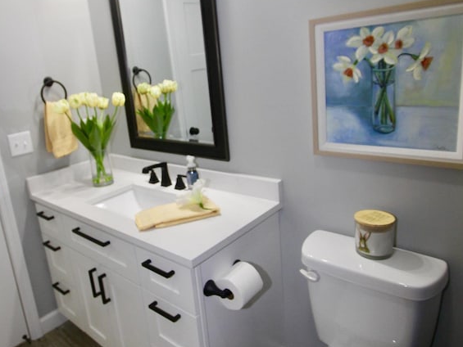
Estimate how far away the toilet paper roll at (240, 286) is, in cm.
120.0
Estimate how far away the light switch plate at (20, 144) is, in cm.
189.6
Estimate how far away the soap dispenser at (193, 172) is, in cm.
165.6
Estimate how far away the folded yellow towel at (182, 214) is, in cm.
142.3
